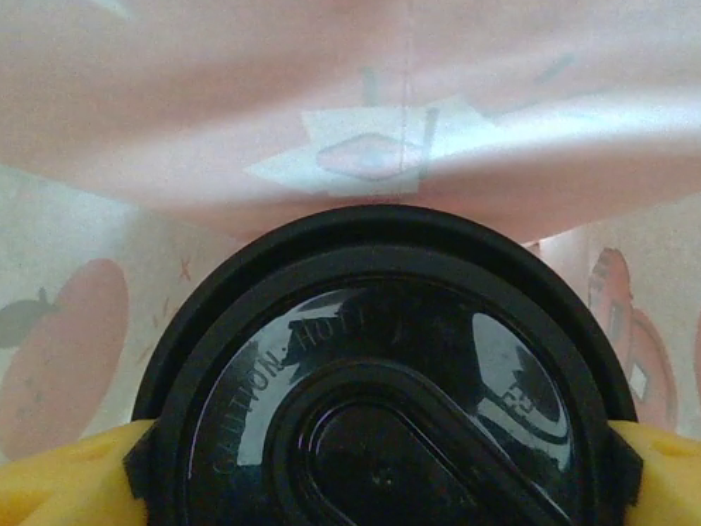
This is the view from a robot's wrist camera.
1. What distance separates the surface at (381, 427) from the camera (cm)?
It's about 8.8 cm away.
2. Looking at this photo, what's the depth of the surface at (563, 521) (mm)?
The camera is 80 mm from the surface at (563, 521).
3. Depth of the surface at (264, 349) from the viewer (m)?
I'd say 0.093 m.
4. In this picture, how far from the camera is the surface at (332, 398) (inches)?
Depth: 3.4 in.
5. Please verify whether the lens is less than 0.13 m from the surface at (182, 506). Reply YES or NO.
YES.
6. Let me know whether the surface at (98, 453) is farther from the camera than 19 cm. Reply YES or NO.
NO.
